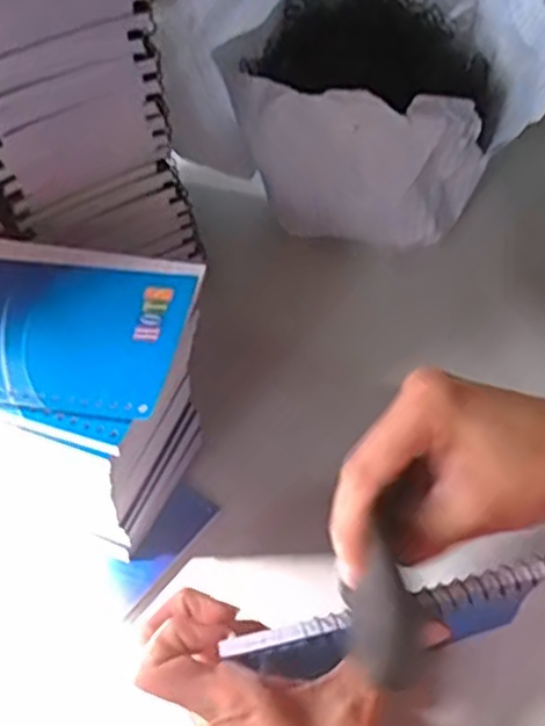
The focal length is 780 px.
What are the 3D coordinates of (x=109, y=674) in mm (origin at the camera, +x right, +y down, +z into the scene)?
(-79, 151, 363)

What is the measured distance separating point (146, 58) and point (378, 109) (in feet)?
0.436

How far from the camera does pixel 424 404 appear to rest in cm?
29.3

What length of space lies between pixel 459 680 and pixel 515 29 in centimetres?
40.6

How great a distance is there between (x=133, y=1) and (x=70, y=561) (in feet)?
0.874

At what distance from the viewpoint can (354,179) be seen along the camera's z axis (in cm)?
47.1

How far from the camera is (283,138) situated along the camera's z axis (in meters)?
0.476

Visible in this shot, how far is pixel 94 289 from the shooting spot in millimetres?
362

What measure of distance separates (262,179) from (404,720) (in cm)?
33.7

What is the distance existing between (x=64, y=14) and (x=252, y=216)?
7.52 inches

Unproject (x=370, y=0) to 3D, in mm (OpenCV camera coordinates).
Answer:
(66, -241, 548)

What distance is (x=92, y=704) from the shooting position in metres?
0.357

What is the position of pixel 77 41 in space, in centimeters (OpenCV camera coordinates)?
(-8.6, -14.1, 36.1)

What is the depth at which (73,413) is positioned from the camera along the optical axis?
0.320 m

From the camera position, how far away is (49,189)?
41.3 cm

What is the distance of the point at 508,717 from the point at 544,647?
1.51 inches

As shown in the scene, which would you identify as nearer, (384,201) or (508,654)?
(508,654)

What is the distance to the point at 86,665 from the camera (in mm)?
367

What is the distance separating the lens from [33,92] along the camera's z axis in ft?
1.204
